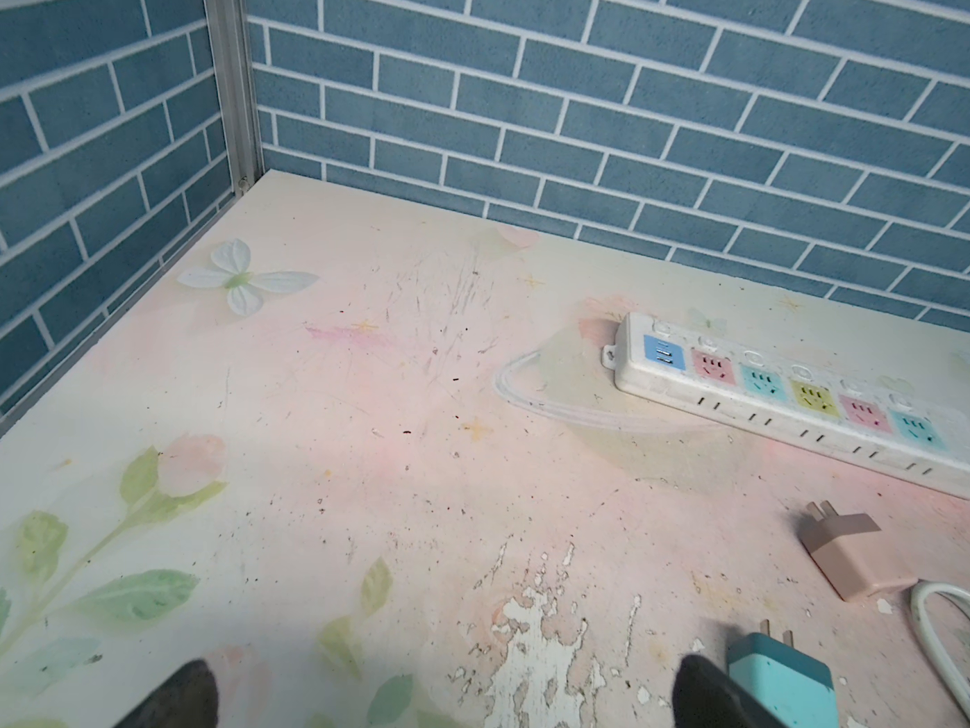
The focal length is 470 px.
Prompt: What forward advance puts the fingertips level with the teal plug seen at (780, 674) in cm?
Response: 9 cm

Prompt: The teal plug seen at (780, 674) left of the gripper? Reply YES or NO.
Response: NO

Prompt: Would the hand remain short of the long white plastic power strip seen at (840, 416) following a 20 cm forward move along its axis? Reply YES or NO.
Response: YES

